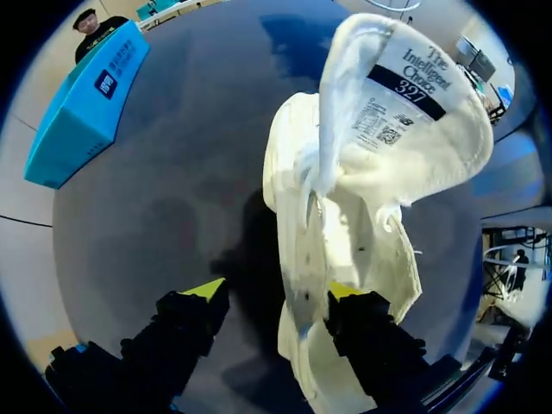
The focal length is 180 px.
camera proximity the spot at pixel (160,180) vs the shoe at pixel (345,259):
shoe at pixel (345,259)
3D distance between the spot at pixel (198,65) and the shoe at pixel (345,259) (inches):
14.6
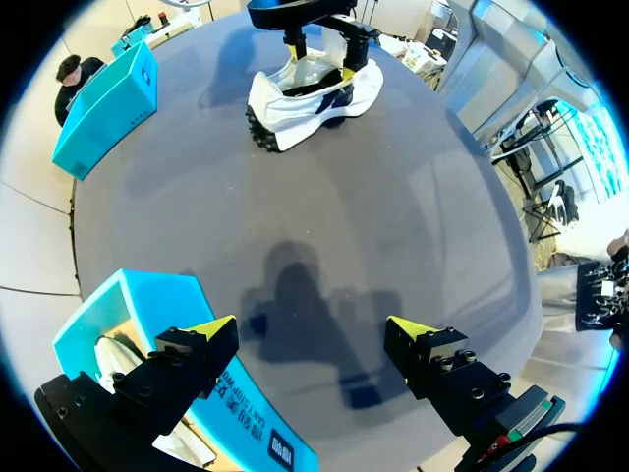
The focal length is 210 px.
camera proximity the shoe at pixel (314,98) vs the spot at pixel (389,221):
shoe at pixel (314,98)
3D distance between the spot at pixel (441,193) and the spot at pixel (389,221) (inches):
4.9
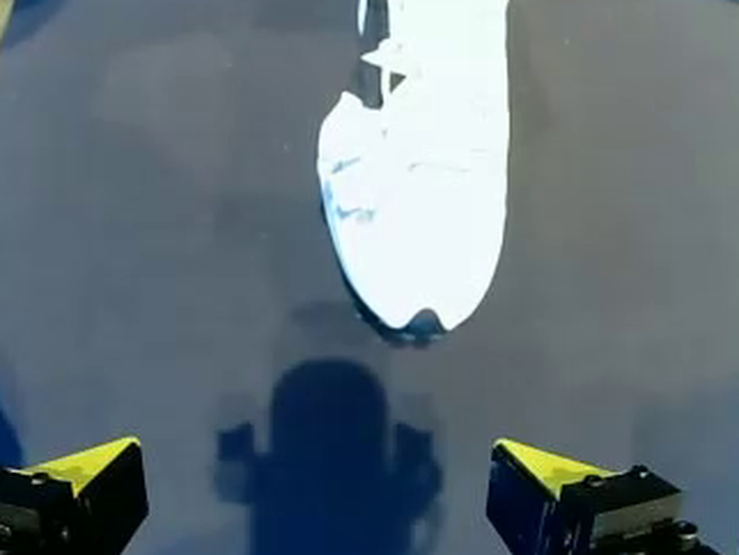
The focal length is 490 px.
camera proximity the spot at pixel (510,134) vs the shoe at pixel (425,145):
shoe at pixel (425,145)
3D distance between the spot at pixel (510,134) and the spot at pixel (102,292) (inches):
11.6
